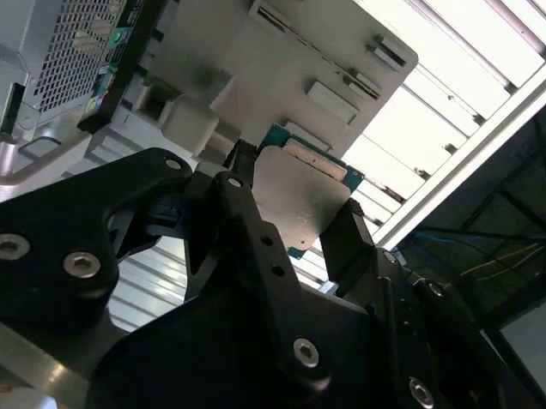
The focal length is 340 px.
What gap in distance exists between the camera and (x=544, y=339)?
1118 mm

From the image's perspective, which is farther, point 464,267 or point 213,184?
point 464,267

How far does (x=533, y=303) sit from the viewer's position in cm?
115.3

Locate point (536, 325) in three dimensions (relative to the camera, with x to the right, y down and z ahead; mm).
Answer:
(894, 411, 1145)

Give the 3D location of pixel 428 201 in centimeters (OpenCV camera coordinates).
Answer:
(18.9, -0.3, 41.0)

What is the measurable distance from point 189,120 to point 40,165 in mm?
126

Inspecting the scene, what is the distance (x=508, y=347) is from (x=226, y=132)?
133.2 cm

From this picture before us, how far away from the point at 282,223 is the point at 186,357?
0.10m

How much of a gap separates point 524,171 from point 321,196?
1.43 m

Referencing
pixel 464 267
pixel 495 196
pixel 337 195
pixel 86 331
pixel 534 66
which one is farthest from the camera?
pixel 464 267

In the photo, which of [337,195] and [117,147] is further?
[117,147]

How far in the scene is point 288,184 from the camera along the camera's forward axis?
0.14 m

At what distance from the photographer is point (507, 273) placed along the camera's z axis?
1.48 m

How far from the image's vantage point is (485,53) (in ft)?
1.07

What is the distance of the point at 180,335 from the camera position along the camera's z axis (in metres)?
0.07

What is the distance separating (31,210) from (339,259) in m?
0.10

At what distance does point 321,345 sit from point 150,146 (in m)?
0.36

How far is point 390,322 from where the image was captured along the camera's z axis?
0.277ft

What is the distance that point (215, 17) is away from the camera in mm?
310

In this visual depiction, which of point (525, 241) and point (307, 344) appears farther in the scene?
point (525, 241)

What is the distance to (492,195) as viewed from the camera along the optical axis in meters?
1.29

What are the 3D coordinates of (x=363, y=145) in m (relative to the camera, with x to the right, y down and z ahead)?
(0.100, -0.066, 0.375)

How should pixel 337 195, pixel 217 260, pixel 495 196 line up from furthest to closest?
pixel 495 196 > pixel 337 195 > pixel 217 260
